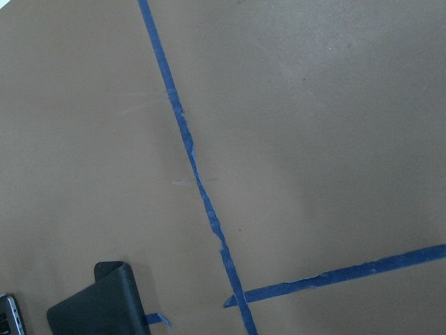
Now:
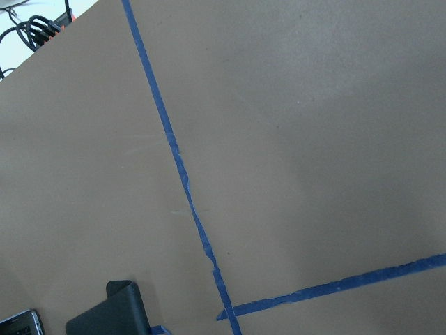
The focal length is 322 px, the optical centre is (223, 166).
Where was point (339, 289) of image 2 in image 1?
[374, 271]
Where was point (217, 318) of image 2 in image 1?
[224, 305]
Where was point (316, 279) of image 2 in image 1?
[346, 260]
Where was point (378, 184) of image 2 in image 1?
[428, 146]
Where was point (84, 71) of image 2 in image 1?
[71, 19]
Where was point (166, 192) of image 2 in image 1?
[166, 159]
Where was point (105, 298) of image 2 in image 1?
[93, 281]
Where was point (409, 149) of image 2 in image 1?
out of view
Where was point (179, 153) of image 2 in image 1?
[182, 113]
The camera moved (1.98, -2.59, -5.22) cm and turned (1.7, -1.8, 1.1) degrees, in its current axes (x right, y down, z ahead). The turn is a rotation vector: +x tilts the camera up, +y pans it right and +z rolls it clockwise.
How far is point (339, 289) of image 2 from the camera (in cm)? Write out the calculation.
In image 1: (374, 271)
Lens distortion: small
Corrected for the turn = (374, 271) rotated by (-1.7, 1.8, -1.1) degrees = (390, 280)
Shift in x = 390 - 339 = 51 px
Pixels from centre = 390 - 223 = 167 px
Depth = (focal length * move right - pixels from centre * move ahead) / shift = (322 * 1.98 - 167 * (-5.22)) / 51 = (637.56 - (-871.74)) / 51 = 1509.3 / 51 = 29.6 cm
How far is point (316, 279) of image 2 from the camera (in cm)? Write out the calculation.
In image 1: (346, 260)
Lens distortion: small
Corrected for the turn = (346, 260) rotated by (-1.7, 1.8, -1.1) degrees = (361, 269)
Shift in x = 361 - 316 = 45 px
Pixels from centre = 361 - 223 = 138 px
Depth = (focal length * move right - pixels from centre * move ahead) / shift = (322 * 1.98 - 138 * (-5.22)) / 45 = (637.56 - (-720.36)) / 45 = 1357.92 / 45 = 30.2 cm
